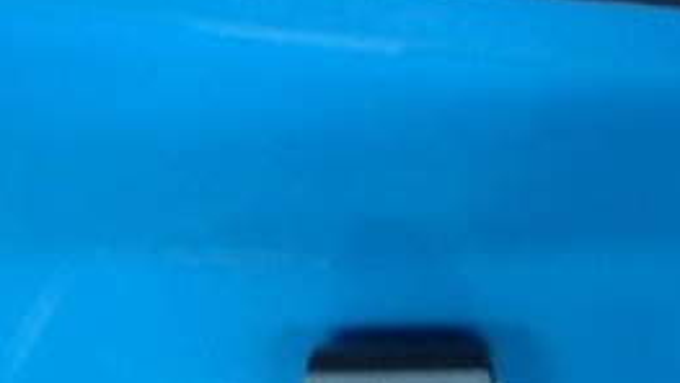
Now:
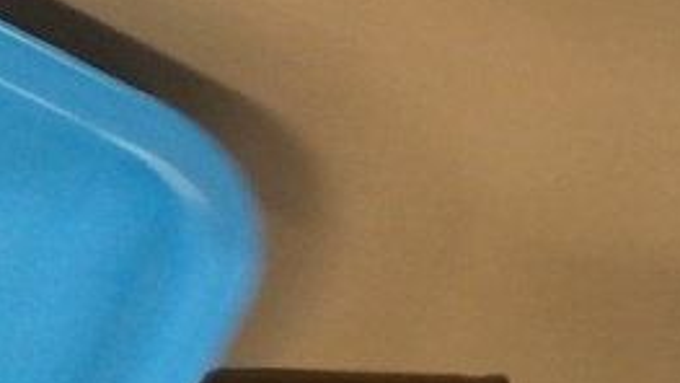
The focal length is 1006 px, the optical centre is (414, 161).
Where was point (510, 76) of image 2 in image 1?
out of view
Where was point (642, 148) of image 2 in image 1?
out of view
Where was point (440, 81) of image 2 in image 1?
out of view
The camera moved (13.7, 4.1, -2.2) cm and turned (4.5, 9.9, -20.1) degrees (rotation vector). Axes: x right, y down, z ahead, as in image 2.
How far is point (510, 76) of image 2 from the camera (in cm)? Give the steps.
Match in image 1: out of view, so can't triangulate
Depth ~ 25.2 cm
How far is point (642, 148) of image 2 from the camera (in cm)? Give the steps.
Match in image 1: out of view, so can't triangulate
Depth ~ 25.7 cm
